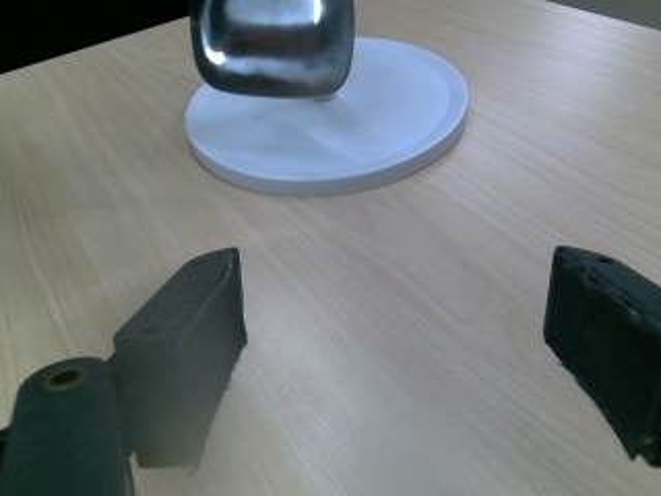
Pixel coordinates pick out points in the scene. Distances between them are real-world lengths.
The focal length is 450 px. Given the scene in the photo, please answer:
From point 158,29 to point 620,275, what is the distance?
53.7 cm

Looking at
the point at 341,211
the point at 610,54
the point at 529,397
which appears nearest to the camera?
the point at 529,397

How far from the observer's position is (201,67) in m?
0.267

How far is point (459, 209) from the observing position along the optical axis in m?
0.250

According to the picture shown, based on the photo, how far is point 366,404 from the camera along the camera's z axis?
17.9 centimetres

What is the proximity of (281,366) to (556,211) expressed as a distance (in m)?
0.168

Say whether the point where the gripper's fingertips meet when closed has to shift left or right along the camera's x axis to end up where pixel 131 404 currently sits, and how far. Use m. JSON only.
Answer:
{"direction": "left", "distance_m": 0.045}

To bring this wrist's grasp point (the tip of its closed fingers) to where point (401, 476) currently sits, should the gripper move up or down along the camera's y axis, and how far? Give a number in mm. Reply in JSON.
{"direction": "down", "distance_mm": 75}

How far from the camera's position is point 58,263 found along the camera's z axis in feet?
0.839

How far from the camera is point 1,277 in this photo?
253mm

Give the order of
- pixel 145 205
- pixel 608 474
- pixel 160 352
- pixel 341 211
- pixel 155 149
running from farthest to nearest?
pixel 155 149
pixel 145 205
pixel 341 211
pixel 608 474
pixel 160 352

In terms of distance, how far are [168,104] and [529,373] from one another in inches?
13.15

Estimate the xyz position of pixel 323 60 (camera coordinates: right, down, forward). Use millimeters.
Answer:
(-4, -109, 263)

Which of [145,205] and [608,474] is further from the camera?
[145,205]

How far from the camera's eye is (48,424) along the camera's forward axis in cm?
5.5

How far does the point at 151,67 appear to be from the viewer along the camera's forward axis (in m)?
0.429

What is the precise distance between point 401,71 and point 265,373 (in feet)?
0.858

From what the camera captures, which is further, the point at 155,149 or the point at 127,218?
the point at 155,149

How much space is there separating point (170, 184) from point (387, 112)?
15.3cm

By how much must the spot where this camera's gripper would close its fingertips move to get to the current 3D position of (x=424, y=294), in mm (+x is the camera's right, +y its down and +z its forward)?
(30, 16, 101)

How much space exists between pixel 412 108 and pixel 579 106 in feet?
0.398

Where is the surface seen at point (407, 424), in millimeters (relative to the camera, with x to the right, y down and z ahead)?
(30, 68, 172)

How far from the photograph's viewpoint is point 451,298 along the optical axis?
20.9 centimetres

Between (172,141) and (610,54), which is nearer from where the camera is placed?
(172,141)

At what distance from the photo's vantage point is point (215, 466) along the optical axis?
17.0cm

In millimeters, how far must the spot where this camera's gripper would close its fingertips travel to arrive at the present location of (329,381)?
92

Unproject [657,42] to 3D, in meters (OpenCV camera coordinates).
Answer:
(0.280, -0.176, 0.366)
